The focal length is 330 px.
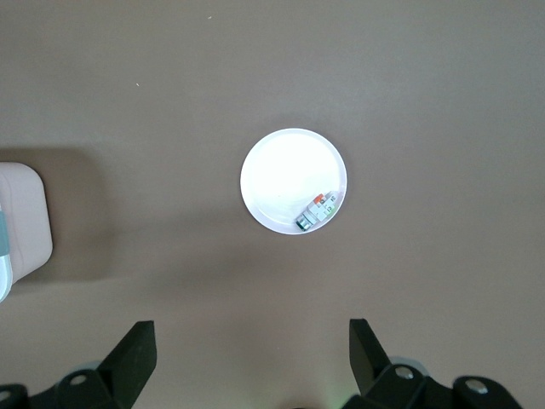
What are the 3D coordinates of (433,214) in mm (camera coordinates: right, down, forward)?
(290, 15, 596)

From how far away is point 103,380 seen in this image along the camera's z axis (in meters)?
0.110

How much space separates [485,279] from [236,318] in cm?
47.9

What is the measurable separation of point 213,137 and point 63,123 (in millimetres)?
270

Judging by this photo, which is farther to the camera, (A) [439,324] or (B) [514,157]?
(A) [439,324]

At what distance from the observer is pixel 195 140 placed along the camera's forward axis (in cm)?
58.3

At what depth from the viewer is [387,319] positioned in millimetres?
632

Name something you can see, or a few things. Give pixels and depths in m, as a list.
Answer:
- pink plate (285,175): 0.586 m

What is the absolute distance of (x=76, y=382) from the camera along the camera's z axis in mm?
102

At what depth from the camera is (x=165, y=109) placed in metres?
0.576

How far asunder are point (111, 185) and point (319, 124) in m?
0.393

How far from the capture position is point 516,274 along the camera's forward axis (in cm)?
61.2

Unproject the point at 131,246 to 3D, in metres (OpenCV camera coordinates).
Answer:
(-0.269, 0.077, 0.619)

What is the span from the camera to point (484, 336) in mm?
634

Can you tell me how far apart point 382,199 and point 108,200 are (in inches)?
19.74

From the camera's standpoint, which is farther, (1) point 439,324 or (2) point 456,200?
(1) point 439,324

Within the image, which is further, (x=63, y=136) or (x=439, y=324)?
(x=439, y=324)

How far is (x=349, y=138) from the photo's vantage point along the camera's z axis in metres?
0.577
